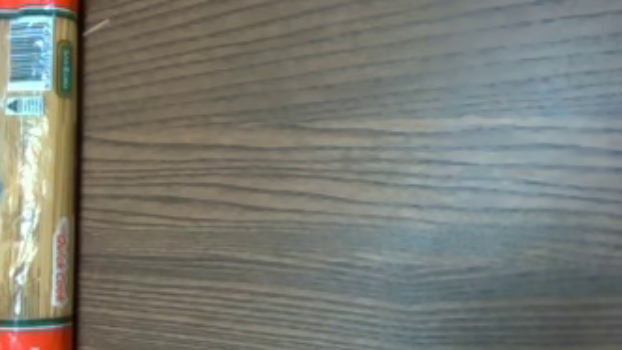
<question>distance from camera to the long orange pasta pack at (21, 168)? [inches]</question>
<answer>13.6 in</answer>
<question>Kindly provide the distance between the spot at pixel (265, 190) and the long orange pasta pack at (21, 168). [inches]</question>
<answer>5.6 in</answer>
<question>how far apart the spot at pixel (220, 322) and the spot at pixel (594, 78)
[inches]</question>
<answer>8.9 in</answer>
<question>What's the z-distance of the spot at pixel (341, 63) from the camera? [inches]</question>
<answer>12.8 in</answer>
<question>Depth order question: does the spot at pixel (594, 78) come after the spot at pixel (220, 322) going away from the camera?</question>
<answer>No</answer>
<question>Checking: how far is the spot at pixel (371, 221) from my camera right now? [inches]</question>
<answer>12.3 in</answer>
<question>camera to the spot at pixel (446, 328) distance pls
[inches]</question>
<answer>11.7 in</answer>
